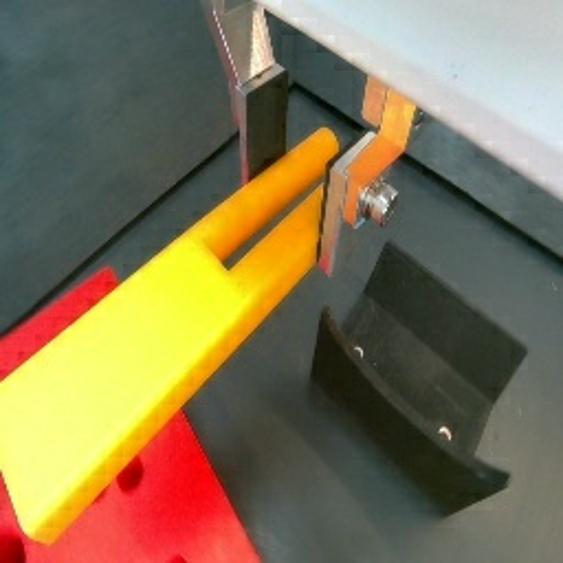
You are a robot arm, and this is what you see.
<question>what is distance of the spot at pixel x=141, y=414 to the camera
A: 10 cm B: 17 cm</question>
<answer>A: 10 cm</answer>
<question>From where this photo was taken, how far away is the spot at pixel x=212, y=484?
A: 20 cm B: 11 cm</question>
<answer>A: 20 cm</answer>
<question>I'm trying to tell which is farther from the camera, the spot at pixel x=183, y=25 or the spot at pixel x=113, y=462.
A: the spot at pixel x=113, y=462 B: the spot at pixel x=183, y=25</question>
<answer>B: the spot at pixel x=183, y=25</answer>
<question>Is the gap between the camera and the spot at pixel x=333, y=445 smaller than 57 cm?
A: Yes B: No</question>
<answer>A: Yes</answer>
